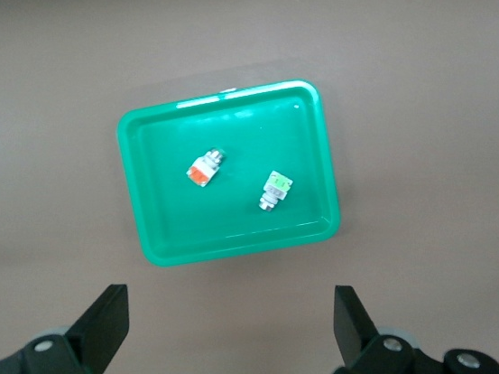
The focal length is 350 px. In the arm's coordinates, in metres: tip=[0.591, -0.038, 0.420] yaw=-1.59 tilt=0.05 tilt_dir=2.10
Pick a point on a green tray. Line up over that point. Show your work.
Green tray: at (266, 127)
Spot straight below the gripper: (260, 168)
Offset right in the image ≈ 0.012 m
Offset up in the image ≈ 0.067 m
Image right, in the arm's axes = (cos(yaw), sin(yaw)) = (cos(-1.59), sin(-1.59)) = (-0.019, -1.000)
Image up, in the arm's axes = (-sin(yaw), cos(yaw)) = (1.000, -0.019)
Move = offset right × image right + offset up × image up = 0.012 × (-0.019, -1.000) + 0.067 × (1.000, -0.019) = (0.067, -0.013) m
Target = tip + move = (0.591, -0.038) + (0.067, -0.013) = (0.658, -0.051) m
Distance to move = √(0.067² + (-0.013)²) = 0.068 m
Lined up before moving (within 0.02 m)? 0.068 ≥ 0.02, so no
